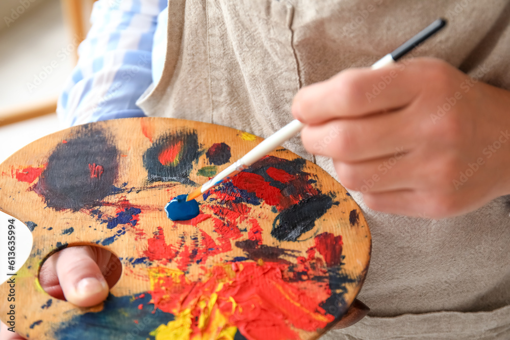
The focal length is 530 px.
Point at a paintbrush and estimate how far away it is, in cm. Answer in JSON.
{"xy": [298, 125], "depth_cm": 27.2}
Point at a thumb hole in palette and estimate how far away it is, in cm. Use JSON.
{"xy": [83, 268], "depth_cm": 27.8}
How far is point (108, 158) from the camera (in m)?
0.34
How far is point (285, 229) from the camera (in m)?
0.31
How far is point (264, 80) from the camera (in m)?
0.35
